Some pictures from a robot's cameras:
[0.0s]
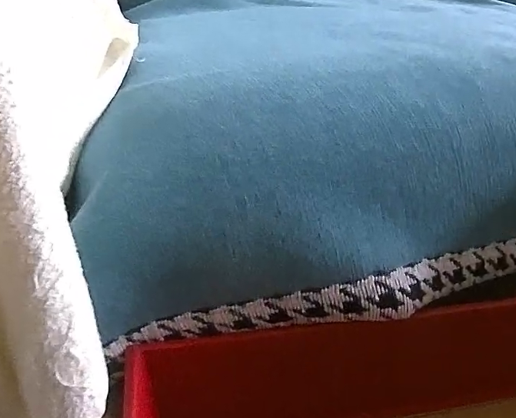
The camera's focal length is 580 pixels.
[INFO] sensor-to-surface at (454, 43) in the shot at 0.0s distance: 14.7 inches
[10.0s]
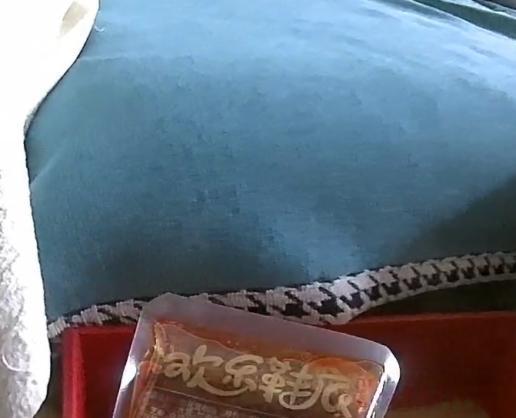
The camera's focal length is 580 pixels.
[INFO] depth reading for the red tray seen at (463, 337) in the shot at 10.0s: 12.9 inches
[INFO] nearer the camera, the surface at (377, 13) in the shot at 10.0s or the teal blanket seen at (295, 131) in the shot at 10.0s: The teal blanket seen at (295, 131) in the shot at 10.0s
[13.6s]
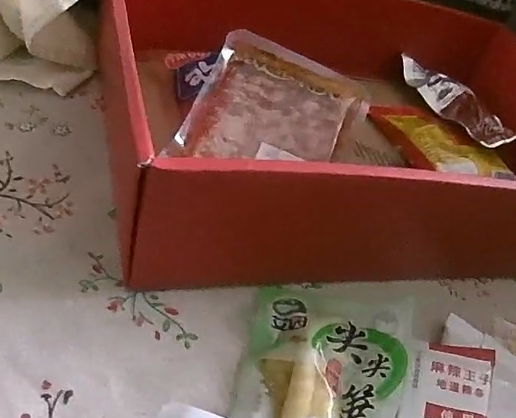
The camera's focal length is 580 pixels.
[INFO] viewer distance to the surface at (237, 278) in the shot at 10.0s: 10.5 inches
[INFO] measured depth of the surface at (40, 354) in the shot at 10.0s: 8.3 inches
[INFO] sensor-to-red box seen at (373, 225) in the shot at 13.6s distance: 8.9 inches
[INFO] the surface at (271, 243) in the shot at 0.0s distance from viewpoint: 10.2 inches
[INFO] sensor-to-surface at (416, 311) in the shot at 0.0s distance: 11.3 inches
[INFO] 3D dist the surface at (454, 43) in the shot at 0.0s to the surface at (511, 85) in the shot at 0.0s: 2.9 inches
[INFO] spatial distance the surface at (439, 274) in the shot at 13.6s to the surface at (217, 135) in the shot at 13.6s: 4.9 inches
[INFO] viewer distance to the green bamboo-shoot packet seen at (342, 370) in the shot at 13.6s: 8.4 inches
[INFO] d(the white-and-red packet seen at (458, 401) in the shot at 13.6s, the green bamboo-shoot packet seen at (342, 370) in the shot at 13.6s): 1.9 inches
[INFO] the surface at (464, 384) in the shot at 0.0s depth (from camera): 12.0 inches
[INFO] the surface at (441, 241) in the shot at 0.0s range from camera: 11.4 inches
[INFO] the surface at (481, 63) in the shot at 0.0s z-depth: 12.9 inches
